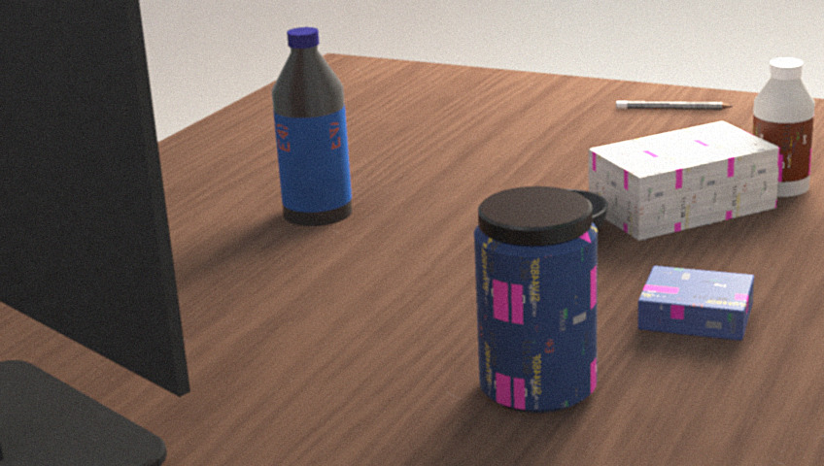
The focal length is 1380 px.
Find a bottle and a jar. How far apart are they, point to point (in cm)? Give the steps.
Bottle: at (311, 135), depth ≈ 130.9 cm
Jar: at (536, 298), depth ≈ 95.7 cm
Offset across the image ≈ 22.8 cm
Depth offset = 130.9 - 95.7 = 35.2 cm
Total distance = sqrt(offset across the image^2 + depth offset^2) = sqrt(22.8^2 + 35.2^2) = 41.9 cm
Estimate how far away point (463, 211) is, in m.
1.36
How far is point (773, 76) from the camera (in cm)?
132.7
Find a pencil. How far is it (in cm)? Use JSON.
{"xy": [671, 105], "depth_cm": 161.2}
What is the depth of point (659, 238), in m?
1.28
